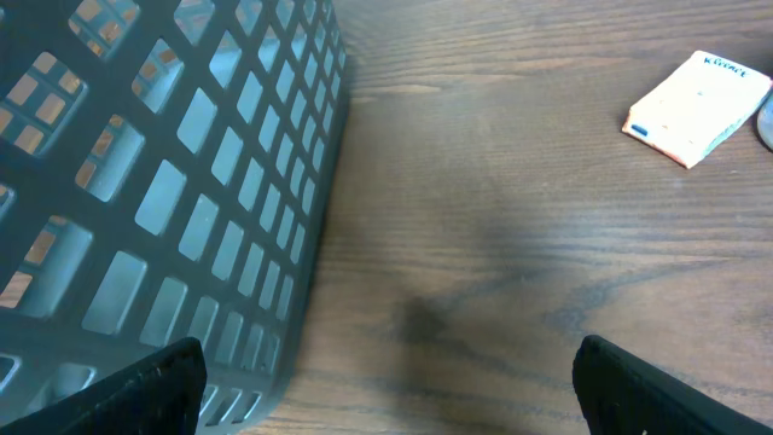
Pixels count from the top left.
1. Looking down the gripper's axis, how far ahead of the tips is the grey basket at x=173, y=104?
67 mm
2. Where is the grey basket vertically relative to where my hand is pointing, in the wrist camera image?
up: 48 mm
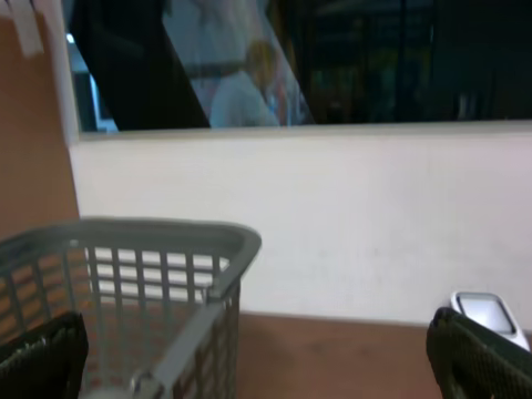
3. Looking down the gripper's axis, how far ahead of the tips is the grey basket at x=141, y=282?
294 mm
